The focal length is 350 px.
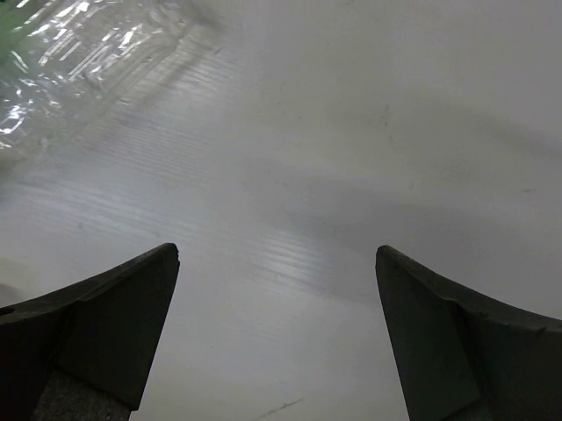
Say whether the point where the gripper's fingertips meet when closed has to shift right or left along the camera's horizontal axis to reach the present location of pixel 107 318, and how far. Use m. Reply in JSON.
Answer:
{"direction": "left", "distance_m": 0.044}

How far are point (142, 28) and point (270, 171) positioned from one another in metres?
0.119

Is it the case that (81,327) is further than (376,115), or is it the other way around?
(376,115)

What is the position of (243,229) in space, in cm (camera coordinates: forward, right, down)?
(25.2, -3.3, 1.6)

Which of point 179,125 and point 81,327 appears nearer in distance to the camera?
point 81,327

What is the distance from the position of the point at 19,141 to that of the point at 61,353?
21.8cm

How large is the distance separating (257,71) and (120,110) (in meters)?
0.094

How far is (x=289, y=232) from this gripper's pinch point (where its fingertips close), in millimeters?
104

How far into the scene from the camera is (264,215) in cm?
24.9

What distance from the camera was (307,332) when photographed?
0.281m

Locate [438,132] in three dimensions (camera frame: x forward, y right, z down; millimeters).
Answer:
(232, 101, -51)

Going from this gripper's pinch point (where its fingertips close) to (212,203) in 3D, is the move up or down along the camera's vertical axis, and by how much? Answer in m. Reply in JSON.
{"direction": "up", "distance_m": 0.023}

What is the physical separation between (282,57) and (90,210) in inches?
6.76

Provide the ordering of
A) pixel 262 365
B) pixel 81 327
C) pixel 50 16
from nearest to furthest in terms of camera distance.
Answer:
pixel 81 327 < pixel 50 16 < pixel 262 365

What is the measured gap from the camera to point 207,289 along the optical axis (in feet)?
0.876

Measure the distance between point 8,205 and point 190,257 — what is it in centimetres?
13.4

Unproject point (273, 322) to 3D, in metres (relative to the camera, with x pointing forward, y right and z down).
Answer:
(0.277, -0.012, 0.092)

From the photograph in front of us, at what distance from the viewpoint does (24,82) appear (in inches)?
8.62

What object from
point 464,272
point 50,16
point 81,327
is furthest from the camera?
point 464,272

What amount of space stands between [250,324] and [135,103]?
18.4cm

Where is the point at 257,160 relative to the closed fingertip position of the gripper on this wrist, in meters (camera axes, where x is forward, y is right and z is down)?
(0.087, -0.015, -0.051)

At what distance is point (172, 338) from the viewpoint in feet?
0.921

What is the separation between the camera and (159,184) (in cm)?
24.1

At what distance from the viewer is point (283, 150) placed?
23.4 cm

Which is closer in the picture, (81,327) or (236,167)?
(81,327)

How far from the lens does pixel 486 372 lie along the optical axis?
0.065 m

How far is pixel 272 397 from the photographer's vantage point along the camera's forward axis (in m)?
0.302
